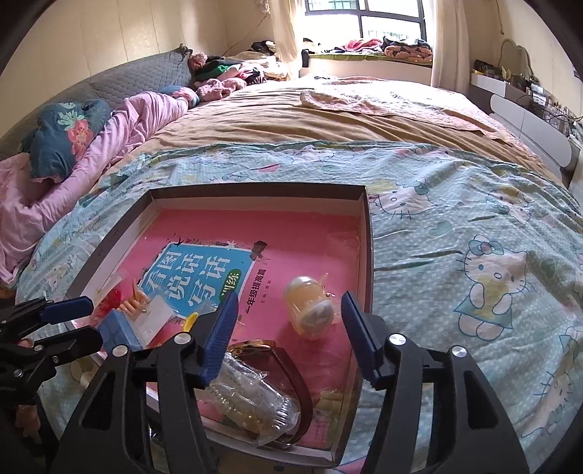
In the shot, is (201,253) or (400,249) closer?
(400,249)

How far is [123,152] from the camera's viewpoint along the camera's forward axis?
0.685 metres

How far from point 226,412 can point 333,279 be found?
0.132m

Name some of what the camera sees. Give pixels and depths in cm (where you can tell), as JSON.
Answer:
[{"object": "Hello Kitty sheet", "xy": [474, 255], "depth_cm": 16.3}, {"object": "clear bag", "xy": [255, 394]}]

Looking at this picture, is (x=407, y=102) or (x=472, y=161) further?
(x=407, y=102)

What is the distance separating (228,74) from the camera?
1474mm

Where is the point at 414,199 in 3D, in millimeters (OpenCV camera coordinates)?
(148, -48, 232)

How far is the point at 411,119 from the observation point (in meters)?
0.463

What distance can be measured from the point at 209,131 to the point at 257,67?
1.654 meters

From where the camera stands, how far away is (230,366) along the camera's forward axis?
110 mm

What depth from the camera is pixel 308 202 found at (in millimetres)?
239

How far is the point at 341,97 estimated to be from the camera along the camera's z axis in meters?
0.620

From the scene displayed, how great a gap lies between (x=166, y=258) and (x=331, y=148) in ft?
1.028

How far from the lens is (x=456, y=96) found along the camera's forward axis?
0.834 metres

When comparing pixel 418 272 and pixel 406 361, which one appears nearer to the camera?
pixel 406 361

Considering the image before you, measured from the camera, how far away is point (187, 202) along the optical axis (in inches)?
11.15

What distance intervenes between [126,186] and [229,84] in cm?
131.6

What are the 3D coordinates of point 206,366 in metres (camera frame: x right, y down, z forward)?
(-0.029, 0.043, 0.064)
